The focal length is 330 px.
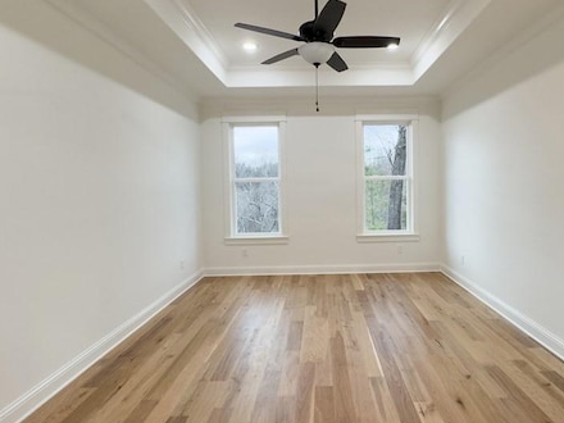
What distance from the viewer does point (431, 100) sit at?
4.62 metres

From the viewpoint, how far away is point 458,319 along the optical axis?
9.88 ft

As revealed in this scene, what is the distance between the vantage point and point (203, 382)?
7.76 ft

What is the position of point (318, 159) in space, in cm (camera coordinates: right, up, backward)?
(59, 80, -488)

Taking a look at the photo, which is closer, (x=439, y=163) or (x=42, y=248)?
(x=42, y=248)

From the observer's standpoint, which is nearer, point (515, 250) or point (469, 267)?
point (515, 250)

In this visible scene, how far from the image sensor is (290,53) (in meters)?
2.66

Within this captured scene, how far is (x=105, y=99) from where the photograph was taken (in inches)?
113

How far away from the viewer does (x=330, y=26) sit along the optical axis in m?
2.29

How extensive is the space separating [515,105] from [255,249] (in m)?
3.79

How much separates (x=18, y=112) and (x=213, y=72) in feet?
7.03

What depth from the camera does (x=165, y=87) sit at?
13.0 ft

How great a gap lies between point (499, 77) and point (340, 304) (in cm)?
289

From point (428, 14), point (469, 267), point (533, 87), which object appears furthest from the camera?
point (469, 267)

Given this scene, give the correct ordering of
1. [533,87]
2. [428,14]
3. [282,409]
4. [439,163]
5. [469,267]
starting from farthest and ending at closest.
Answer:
[439,163], [469,267], [428,14], [533,87], [282,409]

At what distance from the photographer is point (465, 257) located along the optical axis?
3.90 metres

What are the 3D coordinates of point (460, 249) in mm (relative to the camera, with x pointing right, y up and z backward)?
(2365, -491, -4046)

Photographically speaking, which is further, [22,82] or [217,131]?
[217,131]

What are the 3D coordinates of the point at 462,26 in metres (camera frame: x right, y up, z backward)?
(1.57, 1.61, -2.58)

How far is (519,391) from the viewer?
1922 mm

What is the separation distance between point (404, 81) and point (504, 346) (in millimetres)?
3272

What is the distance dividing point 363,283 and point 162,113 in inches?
127

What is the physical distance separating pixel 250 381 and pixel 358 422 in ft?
2.63
